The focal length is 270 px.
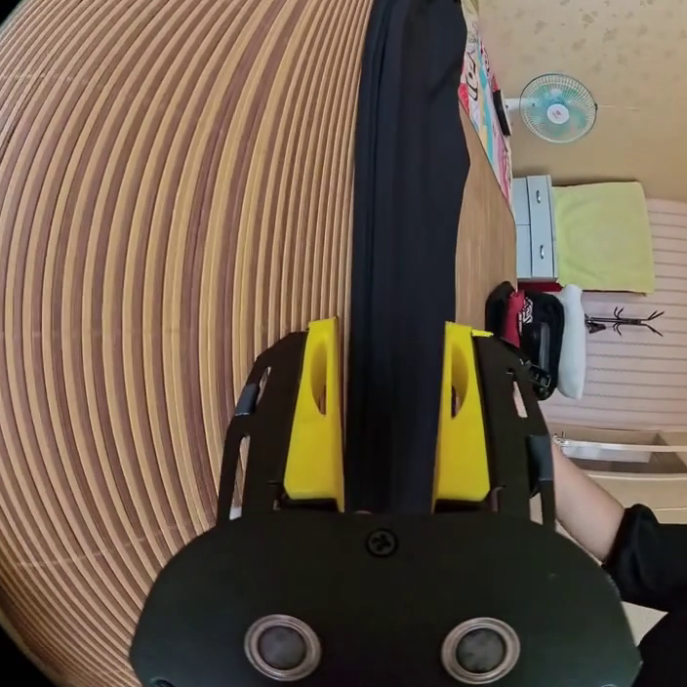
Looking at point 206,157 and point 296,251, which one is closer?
point 206,157

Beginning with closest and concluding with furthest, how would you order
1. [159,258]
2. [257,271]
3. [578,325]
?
[159,258], [257,271], [578,325]

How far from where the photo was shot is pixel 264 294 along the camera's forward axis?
0.203 meters

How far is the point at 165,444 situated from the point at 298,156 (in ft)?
0.778

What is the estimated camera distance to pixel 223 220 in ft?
0.557

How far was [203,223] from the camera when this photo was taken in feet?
0.522

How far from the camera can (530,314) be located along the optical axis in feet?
2.274

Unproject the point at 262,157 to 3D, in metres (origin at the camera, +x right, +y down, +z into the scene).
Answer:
(-0.068, -0.140, 0.181)

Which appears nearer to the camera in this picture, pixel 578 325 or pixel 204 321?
pixel 204 321

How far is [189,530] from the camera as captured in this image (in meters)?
0.158

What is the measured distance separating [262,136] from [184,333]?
155 millimetres

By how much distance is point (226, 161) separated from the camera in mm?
160

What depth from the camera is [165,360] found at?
15.2 cm

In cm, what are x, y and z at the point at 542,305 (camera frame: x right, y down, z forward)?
(60.1, -11.1, 69.0)

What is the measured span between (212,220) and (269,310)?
0.256 ft

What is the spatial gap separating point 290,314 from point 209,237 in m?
0.087

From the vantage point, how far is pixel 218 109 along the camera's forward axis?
135 millimetres
